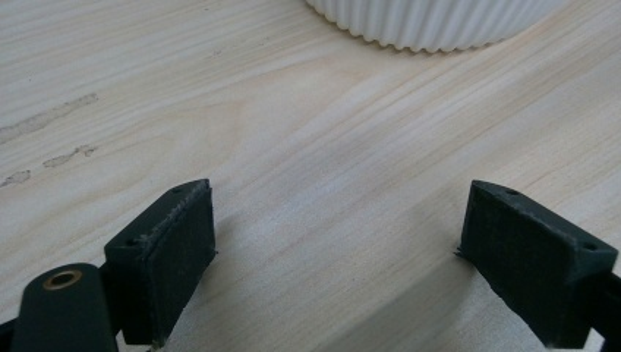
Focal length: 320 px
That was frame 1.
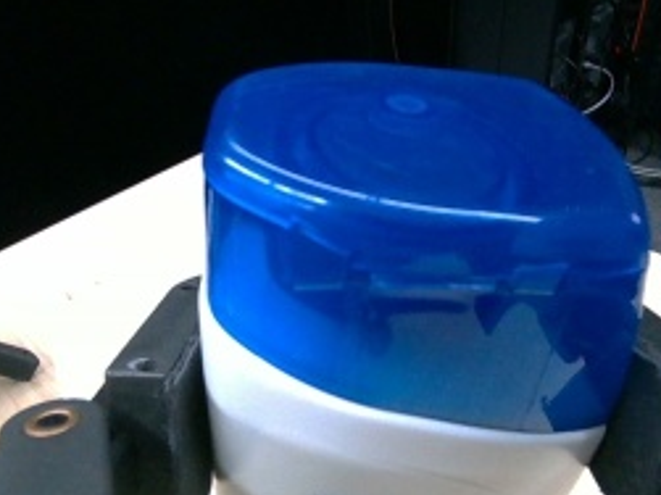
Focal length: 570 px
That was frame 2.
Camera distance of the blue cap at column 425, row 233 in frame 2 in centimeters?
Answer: 5.6 centimeters
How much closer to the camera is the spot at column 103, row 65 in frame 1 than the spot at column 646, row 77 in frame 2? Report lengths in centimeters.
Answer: 150.7 centimeters
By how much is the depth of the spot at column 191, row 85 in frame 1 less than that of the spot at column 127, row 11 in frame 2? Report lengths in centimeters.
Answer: 83.2 centimeters
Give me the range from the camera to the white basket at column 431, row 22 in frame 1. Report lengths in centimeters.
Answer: 13.2 centimeters
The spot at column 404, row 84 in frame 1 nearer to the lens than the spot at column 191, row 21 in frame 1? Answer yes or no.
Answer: Yes
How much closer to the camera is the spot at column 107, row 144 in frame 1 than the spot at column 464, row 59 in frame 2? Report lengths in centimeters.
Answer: 126.7 centimeters
